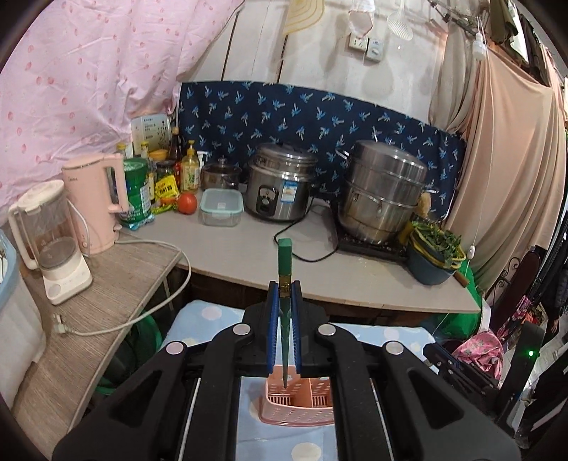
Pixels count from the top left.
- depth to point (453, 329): 687 millimeters
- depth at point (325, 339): 73 millimeters
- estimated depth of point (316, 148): 923 millimeters
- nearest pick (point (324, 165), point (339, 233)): point (339, 233)
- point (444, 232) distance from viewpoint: 576 millimeters
